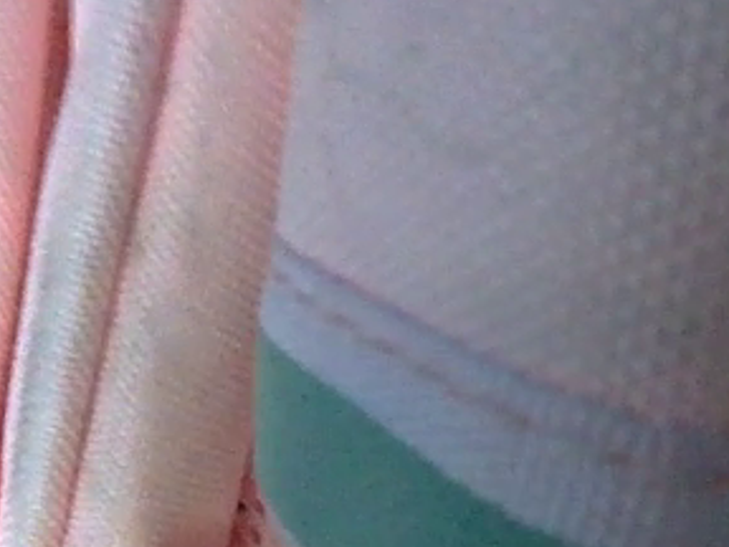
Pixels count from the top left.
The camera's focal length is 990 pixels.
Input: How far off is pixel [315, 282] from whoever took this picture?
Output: 6.1 centimeters.
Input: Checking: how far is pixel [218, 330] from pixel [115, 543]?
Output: 2.4 centimeters.
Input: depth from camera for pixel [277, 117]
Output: 8.0 centimeters.
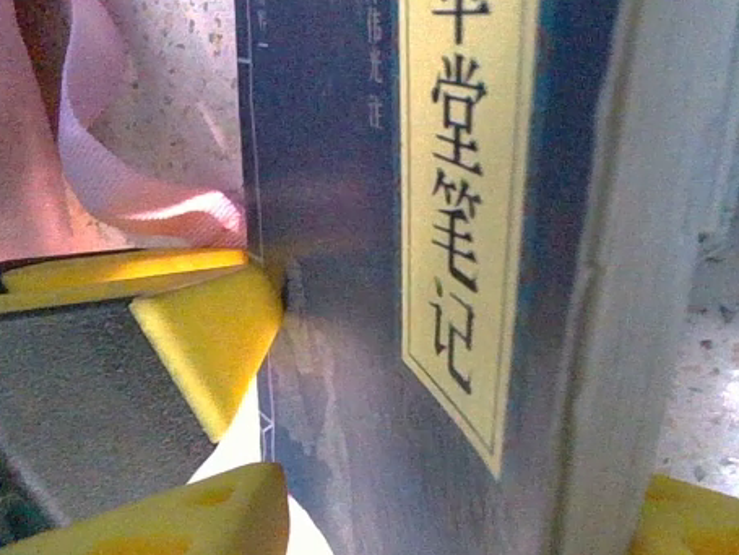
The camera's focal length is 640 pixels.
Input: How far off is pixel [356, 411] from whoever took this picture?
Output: 12.1 centimeters.
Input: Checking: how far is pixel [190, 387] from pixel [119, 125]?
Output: 10.7 centimeters.
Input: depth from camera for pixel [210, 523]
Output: 7.4 centimeters.
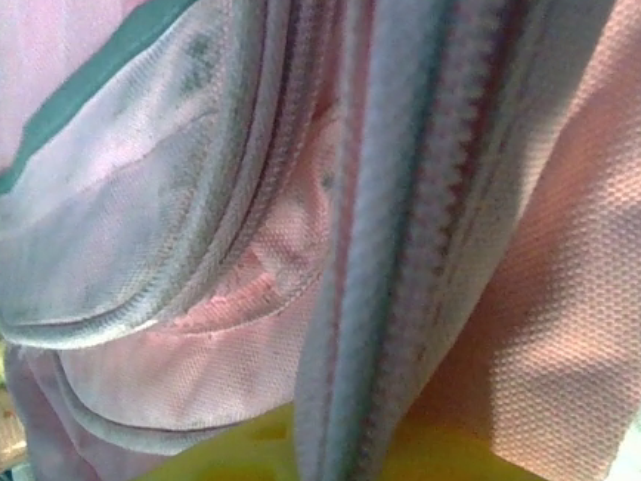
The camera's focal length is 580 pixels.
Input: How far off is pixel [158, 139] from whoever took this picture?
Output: 13.7 centimeters.
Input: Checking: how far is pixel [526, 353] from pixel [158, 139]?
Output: 9.5 centimeters.
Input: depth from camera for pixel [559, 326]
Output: 8.5 centimeters.
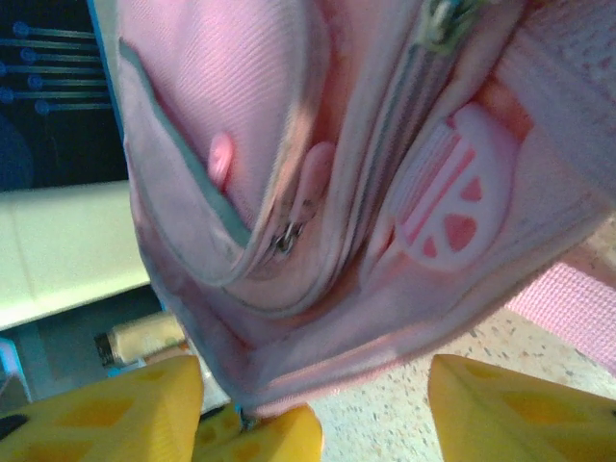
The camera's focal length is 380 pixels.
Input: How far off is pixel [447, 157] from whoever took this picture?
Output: 8.4 centimeters.
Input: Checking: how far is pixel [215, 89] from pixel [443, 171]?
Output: 11.7 centimeters.
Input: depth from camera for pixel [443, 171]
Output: 8.4 centimeters.
